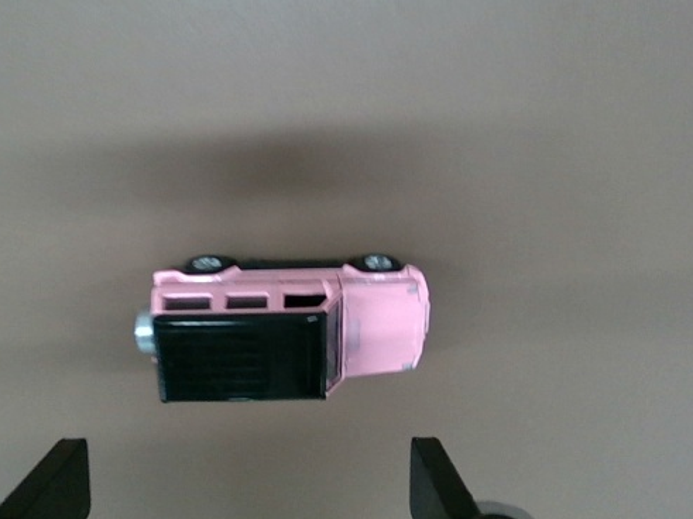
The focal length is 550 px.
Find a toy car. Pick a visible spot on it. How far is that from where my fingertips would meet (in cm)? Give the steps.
Where the fingertips would meet: at (250, 449), depth ~ 16.4 cm
Toy car: at (247, 329), depth ~ 21.8 cm
Forward = object depth - fingertip depth = 21.8 - 16.4 = 5.4 cm
Right of the fingertips ~ -0.5 cm
Down from the fingertips ~ -2.8 cm
Total distance = sqrt(forward**2 + right**2 + down**2) = sqrt(5.4**2 + (-0.5)**2 + (-2.8)**2) = 6.1 cm
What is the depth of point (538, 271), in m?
0.27
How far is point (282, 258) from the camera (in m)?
0.27
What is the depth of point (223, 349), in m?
0.22
